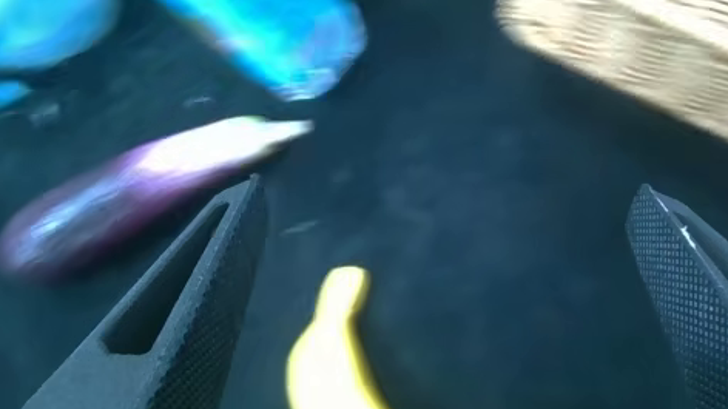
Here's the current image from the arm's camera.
**Question:** When you look at this photo, can you tell me which of the two, pixel column 292, row 162 or pixel column 563, row 161, is positioned farther away from the camera that took it?
**Answer:** Pixel column 292, row 162

**Question:** Tell me if pixel column 458, row 388 is beyond 130 mm from the camera. Reply YES or NO.
**Answer:** YES

**Question:** What's the depth to pixel column 406, row 122? Use millimetres. No need to be exact.
**Answer:** 264 mm

**Question:** How far is pixel column 458, row 388 to pixel column 631, row 363? Use millimetres. No need to be exact.
**Answer:** 79 mm

**Question:** Which of pixel column 724, row 79 and pixel column 414, row 94 is at the greater distance from the camera?
**Answer:** Pixel column 414, row 94

